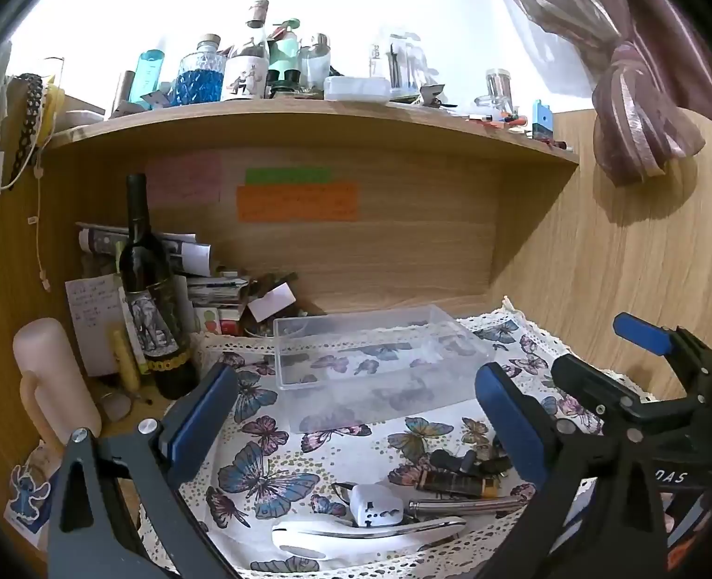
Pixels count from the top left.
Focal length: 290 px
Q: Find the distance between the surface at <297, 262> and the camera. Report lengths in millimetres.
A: 494
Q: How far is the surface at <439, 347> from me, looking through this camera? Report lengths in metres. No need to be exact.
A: 0.44
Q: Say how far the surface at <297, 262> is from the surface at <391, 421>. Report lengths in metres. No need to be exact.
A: 0.31
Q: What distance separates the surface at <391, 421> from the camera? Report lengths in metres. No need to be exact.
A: 0.31
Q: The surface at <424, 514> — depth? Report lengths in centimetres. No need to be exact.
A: 19
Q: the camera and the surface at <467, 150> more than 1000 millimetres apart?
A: no
